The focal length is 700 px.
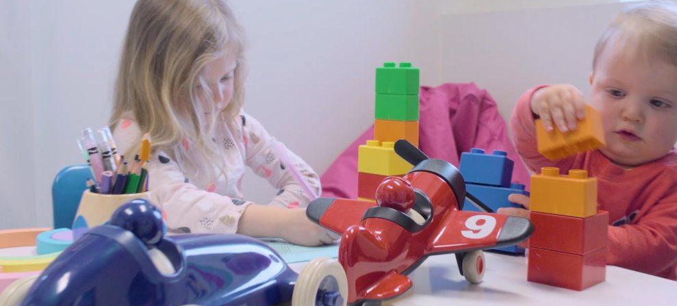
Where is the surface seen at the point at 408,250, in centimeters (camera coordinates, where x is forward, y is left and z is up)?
(62, -6, -9)

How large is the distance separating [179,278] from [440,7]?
2.04 m

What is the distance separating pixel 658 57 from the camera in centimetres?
85

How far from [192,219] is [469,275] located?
405 millimetres

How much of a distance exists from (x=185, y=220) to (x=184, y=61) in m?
0.24

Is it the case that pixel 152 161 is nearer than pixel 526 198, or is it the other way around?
pixel 526 198

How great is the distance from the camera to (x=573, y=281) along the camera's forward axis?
663 mm

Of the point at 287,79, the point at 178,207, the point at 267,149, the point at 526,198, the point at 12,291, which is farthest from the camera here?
the point at 287,79

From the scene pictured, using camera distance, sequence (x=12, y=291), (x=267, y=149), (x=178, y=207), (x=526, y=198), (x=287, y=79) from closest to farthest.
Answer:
1. (x=12, y=291)
2. (x=526, y=198)
3. (x=178, y=207)
4. (x=267, y=149)
5. (x=287, y=79)

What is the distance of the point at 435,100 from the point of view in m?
2.06

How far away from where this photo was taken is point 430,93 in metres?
2.11

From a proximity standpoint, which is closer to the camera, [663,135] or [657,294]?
[657,294]

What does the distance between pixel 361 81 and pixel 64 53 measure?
945 millimetres

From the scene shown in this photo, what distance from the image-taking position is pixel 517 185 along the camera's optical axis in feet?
2.75

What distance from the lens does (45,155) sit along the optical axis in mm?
1475

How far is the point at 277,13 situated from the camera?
1876 mm

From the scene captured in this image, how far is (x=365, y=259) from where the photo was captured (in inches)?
22.9

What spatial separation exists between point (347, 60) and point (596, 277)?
148 cm

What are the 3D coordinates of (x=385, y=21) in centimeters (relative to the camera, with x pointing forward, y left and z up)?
(218, -15, 41)

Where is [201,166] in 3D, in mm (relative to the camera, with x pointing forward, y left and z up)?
(1073, 210, -21)

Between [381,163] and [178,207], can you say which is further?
[178,207]

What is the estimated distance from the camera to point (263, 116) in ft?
6.18

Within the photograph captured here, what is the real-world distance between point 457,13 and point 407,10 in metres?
0.19
